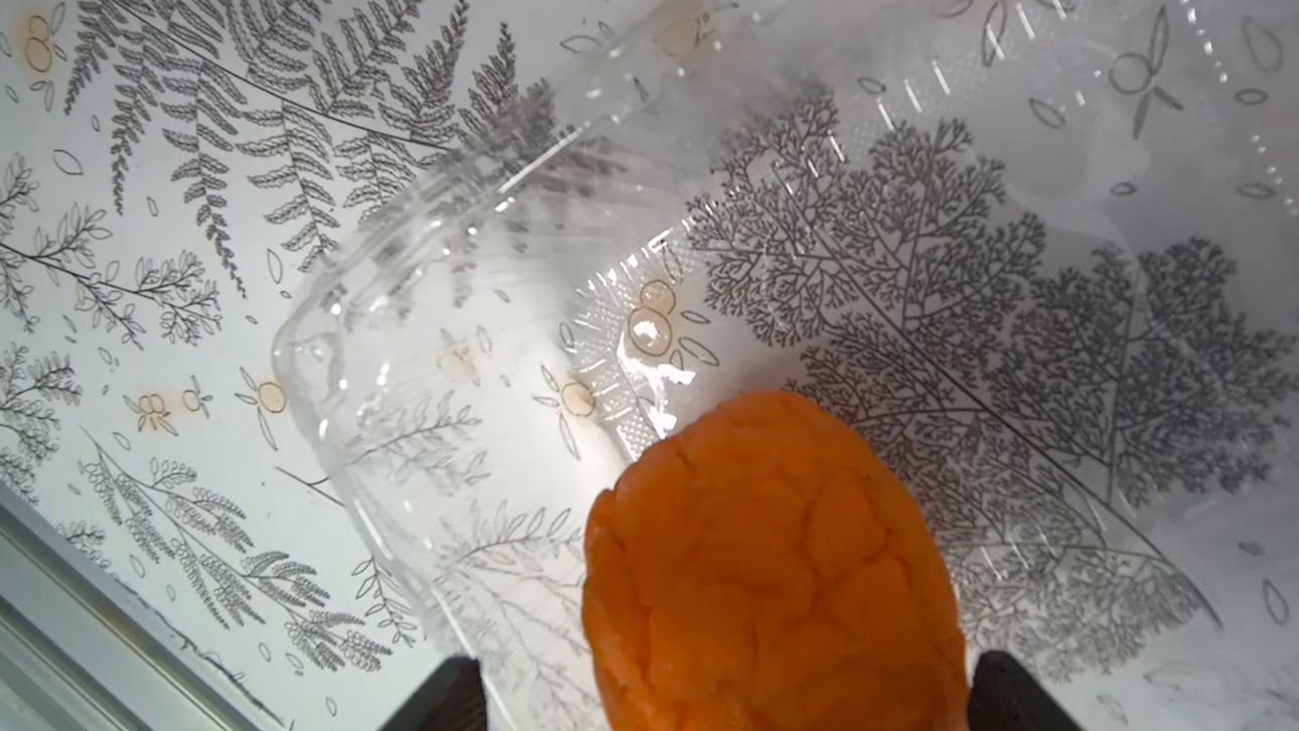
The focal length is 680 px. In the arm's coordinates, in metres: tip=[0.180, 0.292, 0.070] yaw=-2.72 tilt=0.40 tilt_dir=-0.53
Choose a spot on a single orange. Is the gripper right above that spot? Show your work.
Single orange: at (772, 619)
Where the gripper would land: (721, 692)
Gap right in the image ≈ 0.008 m
Gap up in the image ≈ 0.013 m
Image right, in the arm's axes = (cos(yaw), sin(yaw)) = (cos(-2.72), sin(-2.72)) = (-0.912, -0.409)
Image up, in the arm's axes = (-sin(yaw), cos(yaw)) = (0.409, -0.912)
Move = gap right * image right + gap up * image up = 0.008 * (-0.912, -0.409) + 0.013 * (0.409, -0.912) = (-0.002, -0.015) m
Target = tip + move = (0.180, 0.292) + (-0.002, -0.015) = (0.178, 0.277) m
Distance to move = sqrt((-0.002)^2 + (-0.015)^2) = 0.015 m
Lined up (within 0.02 m)? 0.015 < 0.02, so yes
